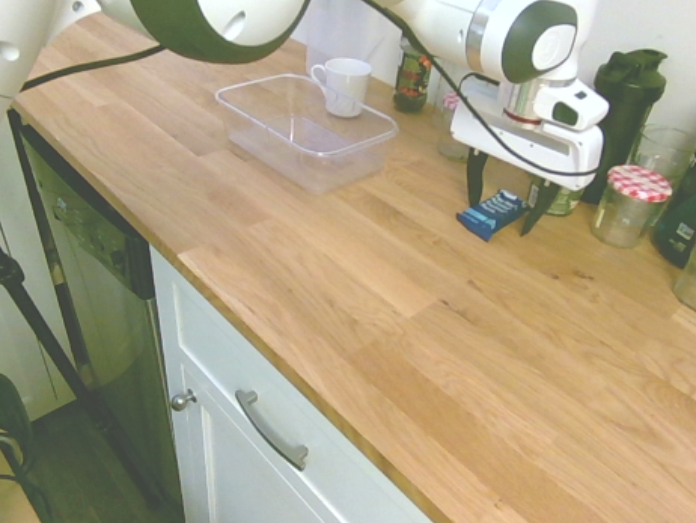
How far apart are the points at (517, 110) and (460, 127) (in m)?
0.11
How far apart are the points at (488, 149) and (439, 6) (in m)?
0.22
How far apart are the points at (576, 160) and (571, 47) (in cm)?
13.6
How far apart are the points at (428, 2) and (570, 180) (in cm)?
27.0
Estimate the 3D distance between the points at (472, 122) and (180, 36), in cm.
54.9
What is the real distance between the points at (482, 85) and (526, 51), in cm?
18.6
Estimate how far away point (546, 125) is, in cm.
69.2
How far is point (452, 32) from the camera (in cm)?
61.2
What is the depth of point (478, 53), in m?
0.60
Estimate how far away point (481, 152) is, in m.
0.79
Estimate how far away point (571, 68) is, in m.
0.66
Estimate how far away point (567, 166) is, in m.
0.70
